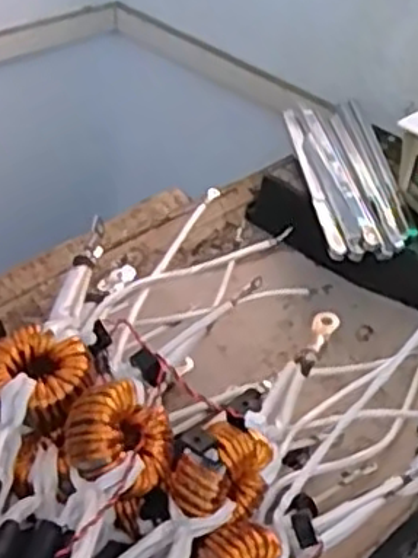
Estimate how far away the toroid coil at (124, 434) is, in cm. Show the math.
Endpoints: (129, 380), (129, 497)
Actual size ≈ 8.1 cm
Apparent size = 497 − 380 = 117 px
Focal length ≈ 830 px
Distance from the camera = focal length × actual size ÷ apparent size = 830 × 8.1 ÷ 117 = 57.5 cm
